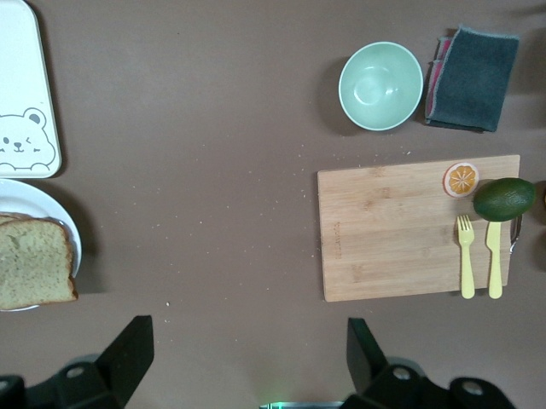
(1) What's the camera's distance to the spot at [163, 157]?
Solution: 0.543 meters
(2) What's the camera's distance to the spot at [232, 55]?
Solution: 0.503 meters
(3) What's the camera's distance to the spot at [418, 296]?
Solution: 0.605 meters
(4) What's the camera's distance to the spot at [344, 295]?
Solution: 0.590 meters
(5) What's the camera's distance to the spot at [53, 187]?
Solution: 0.558 meters
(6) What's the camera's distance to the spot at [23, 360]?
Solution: 0.643 meters
